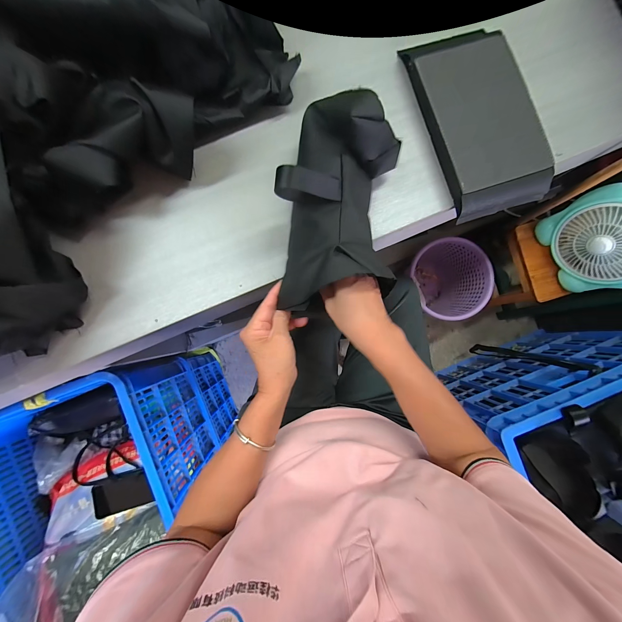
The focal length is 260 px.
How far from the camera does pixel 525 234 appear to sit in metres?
0.741

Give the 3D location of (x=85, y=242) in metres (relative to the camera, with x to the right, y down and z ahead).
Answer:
(-0.326, -0.099, 0.379)

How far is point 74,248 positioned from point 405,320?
55.0 centimetres

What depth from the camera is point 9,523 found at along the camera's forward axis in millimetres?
567

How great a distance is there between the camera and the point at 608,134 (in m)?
0.442

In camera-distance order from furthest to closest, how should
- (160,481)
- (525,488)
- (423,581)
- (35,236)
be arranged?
1. (160,481)
2. (35,236)
3. (525,488)
4. (423,581)

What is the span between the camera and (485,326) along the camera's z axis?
1.140m

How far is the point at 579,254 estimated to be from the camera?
658mm

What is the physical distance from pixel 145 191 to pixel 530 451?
86.7cm

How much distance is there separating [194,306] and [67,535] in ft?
2.200

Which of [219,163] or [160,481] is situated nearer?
[219,163]

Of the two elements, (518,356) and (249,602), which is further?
(518,356)

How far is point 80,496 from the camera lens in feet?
2.055

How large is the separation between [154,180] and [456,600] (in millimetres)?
546

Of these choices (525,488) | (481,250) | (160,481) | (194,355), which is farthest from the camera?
(194,355)

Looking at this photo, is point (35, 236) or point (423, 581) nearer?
point (423, 581)

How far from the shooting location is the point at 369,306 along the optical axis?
303 millimetres

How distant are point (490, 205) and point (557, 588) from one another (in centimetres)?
43.4

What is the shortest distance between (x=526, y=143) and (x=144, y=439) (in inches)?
32.25

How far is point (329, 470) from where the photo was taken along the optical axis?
1.068 ft

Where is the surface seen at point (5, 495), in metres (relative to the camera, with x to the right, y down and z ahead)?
(-0.672, 0.406, 0.577)

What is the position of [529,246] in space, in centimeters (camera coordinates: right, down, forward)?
(61.3, -18.0, 73.7)

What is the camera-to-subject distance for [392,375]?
31.5cm
